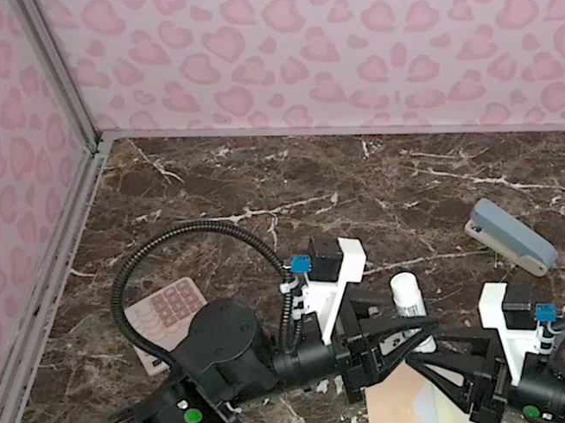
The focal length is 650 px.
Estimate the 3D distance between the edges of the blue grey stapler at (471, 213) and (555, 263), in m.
0.150
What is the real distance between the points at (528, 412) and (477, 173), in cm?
61.8
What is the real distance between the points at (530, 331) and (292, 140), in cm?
75.8
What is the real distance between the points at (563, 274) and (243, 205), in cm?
54.9
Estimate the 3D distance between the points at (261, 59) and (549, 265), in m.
0.604
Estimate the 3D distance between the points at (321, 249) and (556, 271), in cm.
58.8
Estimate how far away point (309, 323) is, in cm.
58.8
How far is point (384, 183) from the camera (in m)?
1.154
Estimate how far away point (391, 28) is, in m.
1.099
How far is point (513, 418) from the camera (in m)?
0.885
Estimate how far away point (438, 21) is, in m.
1.091
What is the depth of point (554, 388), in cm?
59.0
